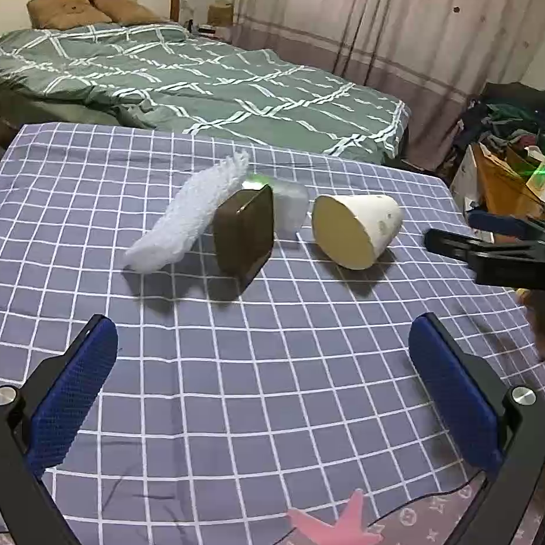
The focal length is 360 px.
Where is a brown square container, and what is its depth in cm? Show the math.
Position in the image: (243, 237)
Endpoints: (241, 189), (244, 289)
Span in the image = sqrt((244 - 241)**2 + (289 - 189)**2) = 100 px
Actual span ~ 8.2 cm
Depth = focal length * actual span / span in the image = 360 * 8.2 / 100 = 29.5 cm
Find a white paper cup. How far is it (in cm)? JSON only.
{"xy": [357, 229], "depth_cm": 32.0}
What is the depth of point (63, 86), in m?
1.081
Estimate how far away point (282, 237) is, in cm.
36.2
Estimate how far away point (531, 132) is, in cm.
169.3
